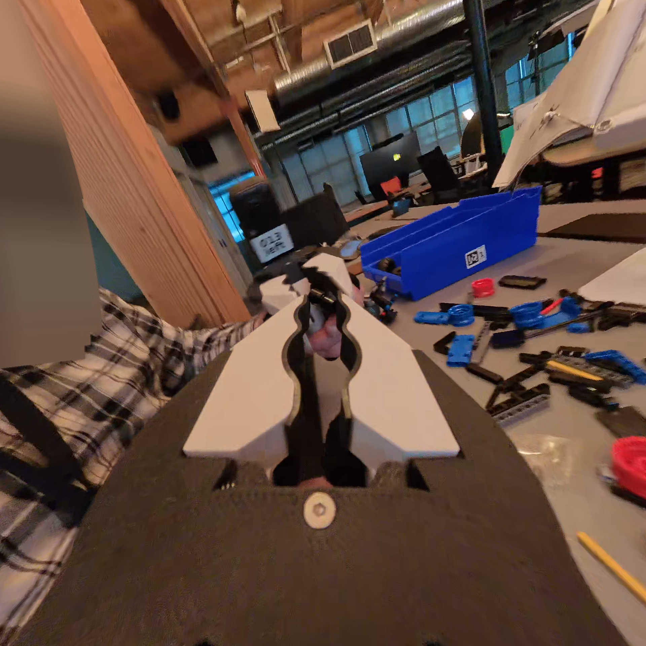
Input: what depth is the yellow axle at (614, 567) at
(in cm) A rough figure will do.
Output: Approx. 13cm
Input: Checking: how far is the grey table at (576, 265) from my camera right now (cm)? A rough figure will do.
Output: Approx. 40cm
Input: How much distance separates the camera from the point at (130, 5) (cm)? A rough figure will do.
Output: Approx. 276cm
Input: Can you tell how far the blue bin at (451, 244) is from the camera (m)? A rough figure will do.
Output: Approx. 0.47m
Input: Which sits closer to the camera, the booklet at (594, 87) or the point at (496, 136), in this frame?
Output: The booklet at (594, 87)
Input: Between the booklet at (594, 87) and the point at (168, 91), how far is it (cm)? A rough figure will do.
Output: Approx. 561cm
